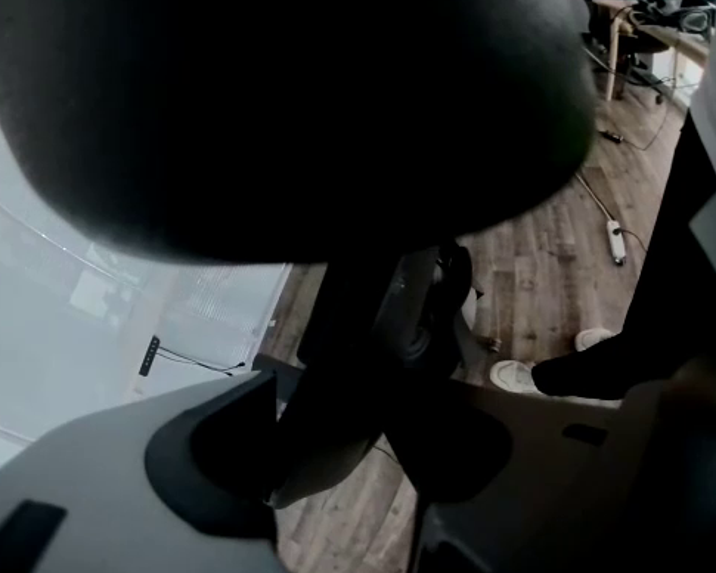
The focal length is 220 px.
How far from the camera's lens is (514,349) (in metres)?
0.835

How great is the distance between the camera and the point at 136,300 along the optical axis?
2.862 ft

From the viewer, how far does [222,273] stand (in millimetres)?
1304

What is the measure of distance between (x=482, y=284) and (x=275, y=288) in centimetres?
141.1

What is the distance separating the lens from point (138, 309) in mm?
882

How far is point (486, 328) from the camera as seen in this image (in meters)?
0.930

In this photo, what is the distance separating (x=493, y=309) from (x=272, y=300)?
1466mm

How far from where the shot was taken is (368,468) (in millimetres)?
899

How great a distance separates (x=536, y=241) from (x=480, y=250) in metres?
0.281

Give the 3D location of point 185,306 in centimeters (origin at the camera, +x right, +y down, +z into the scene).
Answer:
(-103.9, 13.8, 111.6)

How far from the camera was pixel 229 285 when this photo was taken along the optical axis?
4.459 feet

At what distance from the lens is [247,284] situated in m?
1.473

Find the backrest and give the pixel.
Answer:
(273, 56)

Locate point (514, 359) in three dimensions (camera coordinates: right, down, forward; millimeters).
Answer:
(645, 304, 820)

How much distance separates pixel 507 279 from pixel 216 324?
1688mm
